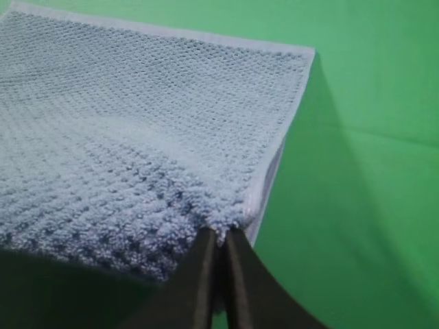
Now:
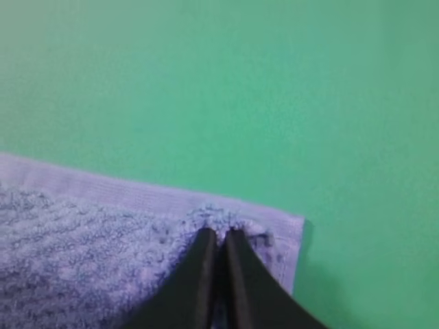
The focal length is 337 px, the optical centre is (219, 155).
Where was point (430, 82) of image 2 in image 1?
[363, 21]
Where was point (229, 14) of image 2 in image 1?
out of view
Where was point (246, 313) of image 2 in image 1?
on the gripper
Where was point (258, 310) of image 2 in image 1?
on the gripper
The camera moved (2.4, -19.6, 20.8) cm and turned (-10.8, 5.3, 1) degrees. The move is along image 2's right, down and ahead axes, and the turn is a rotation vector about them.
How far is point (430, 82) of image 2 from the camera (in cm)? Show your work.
Match in image 1: (363, 21)
Lens distortion: small
Without the rotation = (363, 21) rotated by (10.8, -5.3, -1) degrees = (337, -55)
Parallax in y = -55 − 82 = -137 px
Pixels from centre = -55 − 155 = -210 px
Depth = (focal length × move down − pixels from centre × move ahead) ÷ parallax = (337 × (-19.6) − (-210) × 20.8) ÷ (-137) = (-6605.2 − (-4368)) ÷ (-137) = -2237.2 ÷ (-137) = 16.3 cm
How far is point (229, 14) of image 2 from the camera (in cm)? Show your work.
Match in image 1: out of view, so can't triangulate
Estimated depth ≈ 17.2 cm
